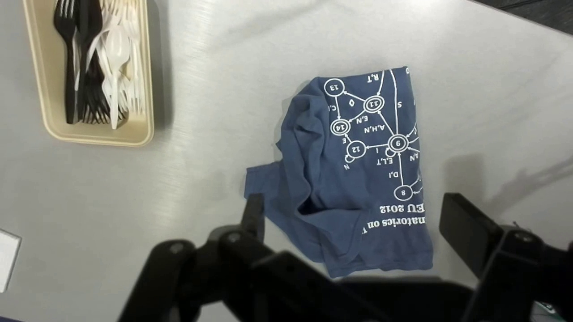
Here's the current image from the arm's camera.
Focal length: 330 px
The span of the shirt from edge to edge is 0.264 m.
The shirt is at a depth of 0.480 m.
